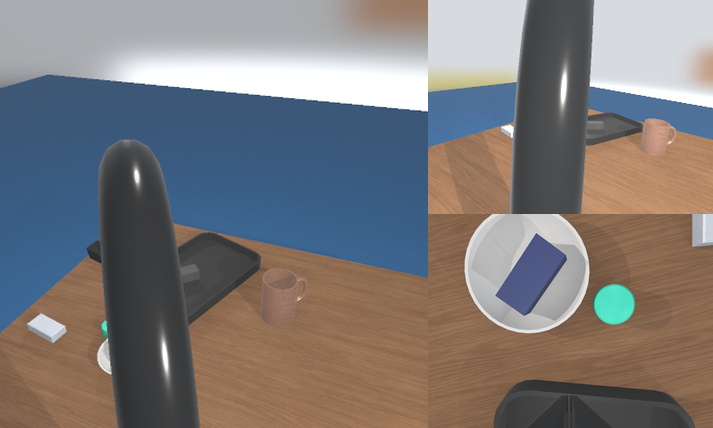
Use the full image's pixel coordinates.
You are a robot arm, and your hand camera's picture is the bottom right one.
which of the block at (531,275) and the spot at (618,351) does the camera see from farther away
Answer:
spot at (618,351)
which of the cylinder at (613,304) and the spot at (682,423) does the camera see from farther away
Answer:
spot at (682,423)
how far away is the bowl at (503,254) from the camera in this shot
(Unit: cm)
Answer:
19.6
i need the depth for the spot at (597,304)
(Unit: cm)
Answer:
18.3
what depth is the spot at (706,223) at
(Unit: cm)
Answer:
17.5
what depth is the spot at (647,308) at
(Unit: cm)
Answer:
20.5
